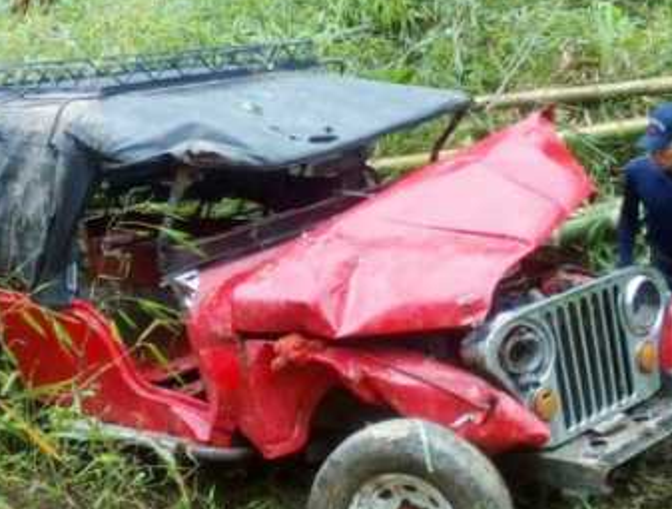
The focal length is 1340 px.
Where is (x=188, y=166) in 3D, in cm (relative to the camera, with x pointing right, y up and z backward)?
(-57, 34, -520)

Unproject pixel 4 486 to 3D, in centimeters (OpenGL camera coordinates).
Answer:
(-114, -80, -461)

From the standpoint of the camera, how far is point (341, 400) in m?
5.02

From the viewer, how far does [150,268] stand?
19.5ft

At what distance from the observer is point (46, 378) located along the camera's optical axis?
536 centimetres

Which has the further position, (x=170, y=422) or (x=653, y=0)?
(x=653, y=0)

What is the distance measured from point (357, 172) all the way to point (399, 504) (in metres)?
1.99

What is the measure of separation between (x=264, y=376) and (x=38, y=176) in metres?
1.26

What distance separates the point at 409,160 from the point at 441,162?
1935mm

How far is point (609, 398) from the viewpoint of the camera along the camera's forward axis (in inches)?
193

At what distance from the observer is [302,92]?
5784 millimetres

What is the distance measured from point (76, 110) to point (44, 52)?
4.64m

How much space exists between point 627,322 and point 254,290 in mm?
1391

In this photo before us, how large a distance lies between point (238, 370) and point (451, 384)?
804mm

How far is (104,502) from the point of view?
167 inches

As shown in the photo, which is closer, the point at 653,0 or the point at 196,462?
the point at 196,462

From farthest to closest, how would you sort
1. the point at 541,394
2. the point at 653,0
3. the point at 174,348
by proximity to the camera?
the point at 653,0 → the point at 174,348 → the point at 541,394

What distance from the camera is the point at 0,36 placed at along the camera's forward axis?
32.0ft

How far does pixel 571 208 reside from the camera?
17.0ft

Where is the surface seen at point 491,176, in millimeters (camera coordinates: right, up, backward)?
(617, 309, -5314)

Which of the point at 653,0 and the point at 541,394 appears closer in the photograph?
the point at 541,394

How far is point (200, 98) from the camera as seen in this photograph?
5.42 meters

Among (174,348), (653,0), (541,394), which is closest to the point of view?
(541,394)
